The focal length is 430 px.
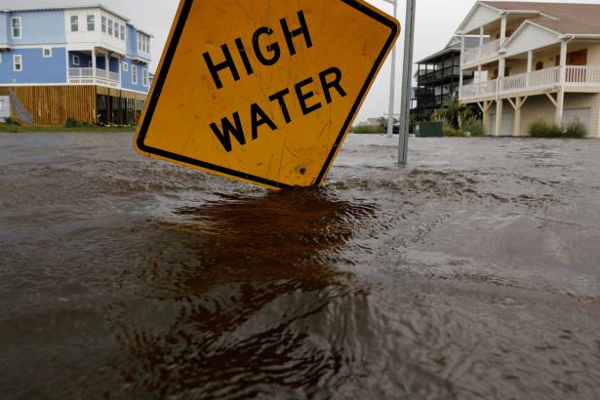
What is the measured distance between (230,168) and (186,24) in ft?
2.89

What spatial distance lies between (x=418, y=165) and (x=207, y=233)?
408cm

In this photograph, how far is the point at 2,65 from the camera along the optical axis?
31646 millimetres

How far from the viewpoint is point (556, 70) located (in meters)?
22.6

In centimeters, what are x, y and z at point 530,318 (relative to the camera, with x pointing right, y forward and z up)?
(66, 132, -34)

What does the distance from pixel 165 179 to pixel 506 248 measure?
9.78 ft

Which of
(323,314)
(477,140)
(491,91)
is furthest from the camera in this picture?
(491,91)

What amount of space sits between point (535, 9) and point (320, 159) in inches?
1191

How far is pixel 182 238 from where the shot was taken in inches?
78.6

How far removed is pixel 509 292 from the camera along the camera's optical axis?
1.51 m

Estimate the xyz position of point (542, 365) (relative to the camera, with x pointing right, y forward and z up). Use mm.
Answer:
(566, 1080, -384)

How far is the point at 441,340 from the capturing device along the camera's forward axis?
1.16 meters

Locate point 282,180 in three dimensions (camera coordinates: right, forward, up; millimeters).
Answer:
(-127, 2928, 143)

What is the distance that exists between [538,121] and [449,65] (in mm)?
36445

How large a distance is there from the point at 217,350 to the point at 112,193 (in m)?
2.42

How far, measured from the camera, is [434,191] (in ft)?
11.5

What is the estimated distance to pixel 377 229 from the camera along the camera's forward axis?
7.48ft

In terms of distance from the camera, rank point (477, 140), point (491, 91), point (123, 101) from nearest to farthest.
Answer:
1. point (477, 140)
2. point (491, 91)
3. point (123, 101)

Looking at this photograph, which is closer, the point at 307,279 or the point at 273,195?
the point at 307,279

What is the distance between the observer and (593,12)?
26.9 meters

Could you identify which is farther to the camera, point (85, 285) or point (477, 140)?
point (477, 140)

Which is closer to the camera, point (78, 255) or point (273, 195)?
point (78, 255)

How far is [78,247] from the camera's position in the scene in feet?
5.84
